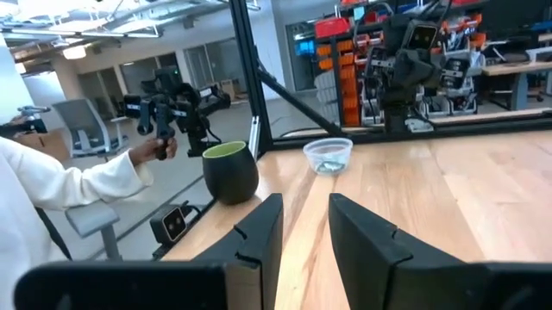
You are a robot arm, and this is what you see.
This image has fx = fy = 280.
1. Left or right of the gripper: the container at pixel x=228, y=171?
Left
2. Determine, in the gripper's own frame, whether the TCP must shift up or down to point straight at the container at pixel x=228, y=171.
Down
